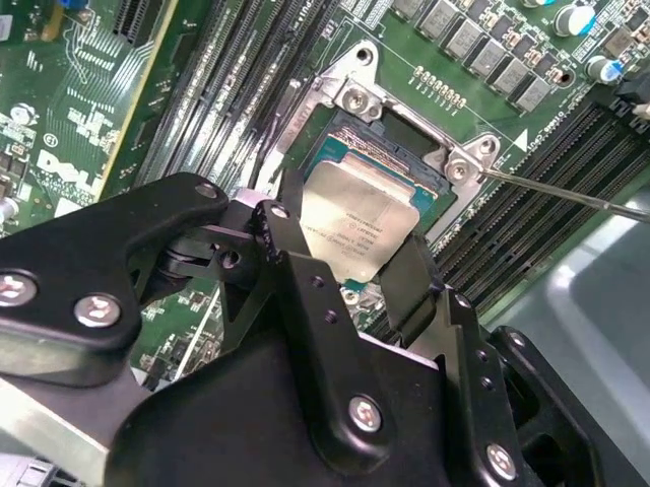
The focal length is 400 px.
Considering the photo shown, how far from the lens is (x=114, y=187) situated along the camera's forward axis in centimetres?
13.5

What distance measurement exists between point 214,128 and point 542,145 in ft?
0.401

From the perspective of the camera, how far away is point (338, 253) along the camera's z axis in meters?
0.152

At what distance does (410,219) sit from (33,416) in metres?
0.118

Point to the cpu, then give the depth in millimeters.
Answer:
(361,224), 145 millimeters

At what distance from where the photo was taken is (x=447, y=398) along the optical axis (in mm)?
83

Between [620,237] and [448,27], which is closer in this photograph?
[448,27]

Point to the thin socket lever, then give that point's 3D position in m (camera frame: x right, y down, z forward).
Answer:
(569,196), at (0.070, -0.013, 0.114)

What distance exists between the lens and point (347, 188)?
137 millimetres

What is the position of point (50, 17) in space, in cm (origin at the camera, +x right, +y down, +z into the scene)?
(-8.3, -6.8, 12.1)

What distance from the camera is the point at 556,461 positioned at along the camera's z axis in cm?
8.9

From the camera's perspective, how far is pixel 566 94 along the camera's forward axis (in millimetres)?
140

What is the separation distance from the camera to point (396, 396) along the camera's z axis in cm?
7.8

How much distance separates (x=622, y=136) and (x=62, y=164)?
0.211 m

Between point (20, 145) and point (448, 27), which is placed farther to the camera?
point (20, 145)

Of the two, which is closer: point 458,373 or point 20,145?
point 458,373

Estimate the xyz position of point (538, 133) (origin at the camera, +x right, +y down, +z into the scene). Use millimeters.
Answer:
(79, -40, 147)

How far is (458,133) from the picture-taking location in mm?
147

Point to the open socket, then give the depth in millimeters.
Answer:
[378,141], 145 millimeters

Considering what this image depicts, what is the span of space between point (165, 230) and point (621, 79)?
0.148m
